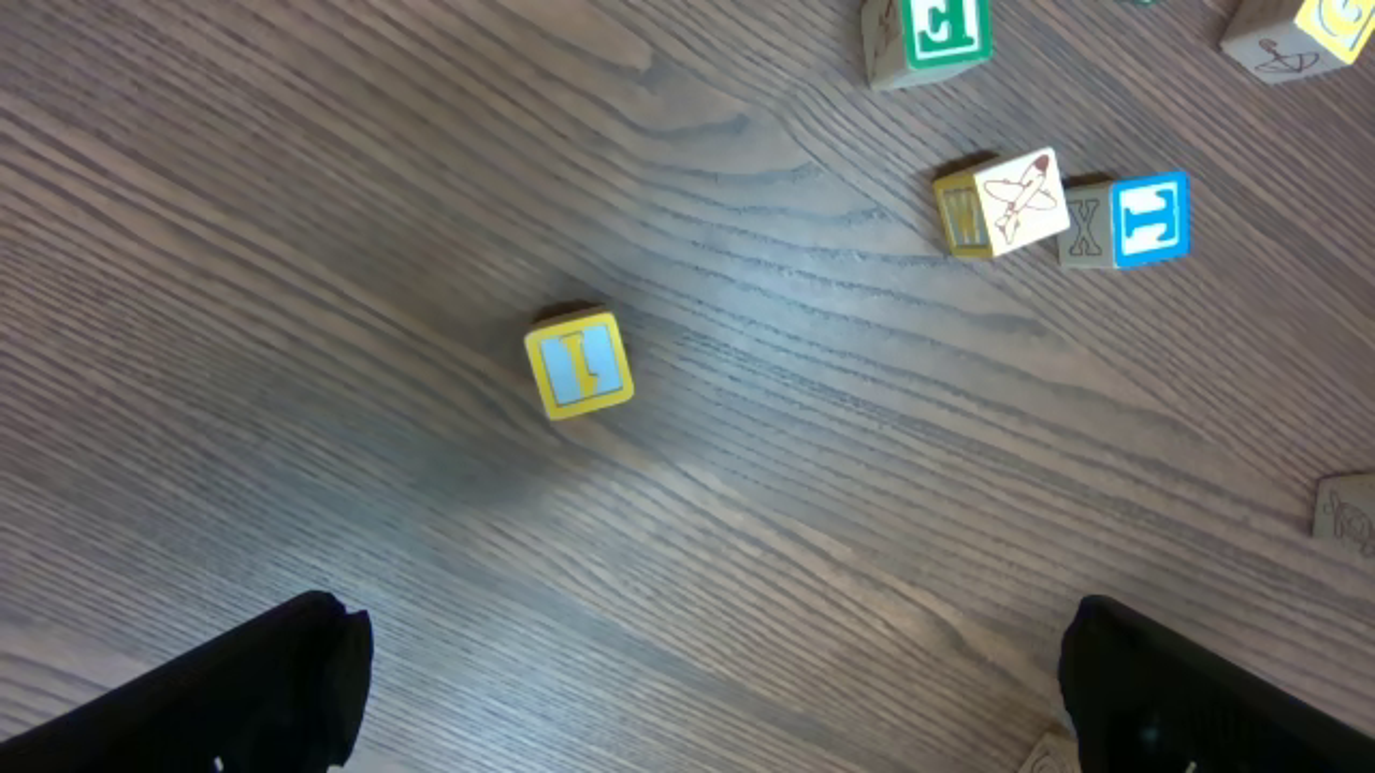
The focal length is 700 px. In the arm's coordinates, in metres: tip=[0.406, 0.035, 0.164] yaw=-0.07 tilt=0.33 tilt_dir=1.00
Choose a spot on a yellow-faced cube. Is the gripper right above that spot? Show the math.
Yellow-faced cube: pixel (574, 351)
Spot straight below the gripper: (614, 403)
Error right in the picture ≈ -0.014 m
Error up in the picture ≈ 0.023 m
Picture right, in the arm's axes = (cos(yaw), sin(yaw)) = (cos(-0.07), sin(-0.07)) = (0.998, -0.070)
Picture up, in the arm's axes = (-sin(yaw), cos(yaw)) = (0.070, 0.998)
Move = error right × picture right + error up × picture up = -0.014 × (0.998, -0.070) + 0.023 × (0.070, 0.998) = (-0.012, 0.024) m
New position = tip + move = (0.406, 0.035) + (-0.012, 0.024) = (0.394, 0.059) m
Distance to move = √((-0.012)² + 0.024²) = 0.027 m
Lined up (within 0.02 m)? 0.027 ≥ 0.02, so no
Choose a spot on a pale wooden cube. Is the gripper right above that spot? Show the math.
Pale wooden cube: pixel (929, 35)
Spot straight below the gripper: (614, 403)
Error right in the picture ≈ 0.101 m
Error up in the picture ≈ 0.124 m
Picture right, in the arm's axes = (cos(yaw), sin(yaw)) = (cos(-0.07), sin(-0.07)) = (0.998, -0.070)
Picture up, in the arm's axes = (-sin(yaw), cos(yaw)) = (0.070, 0.998)
Move = error right × picture right + error up × picture up = 0.101 × (0.998, -0.070) + 0.124 × (0.070, 0.998) = (0.109, 0.117) m
New position = tip + move = (0.406, 0.035) + (0.109, 0.117) = (0.515, 0.152) m
Distance to move = √(0.109² + 0.117²) = 0.160 m
Lined up (within 0.02 m)? 0.160 ≥ 0.02, so no
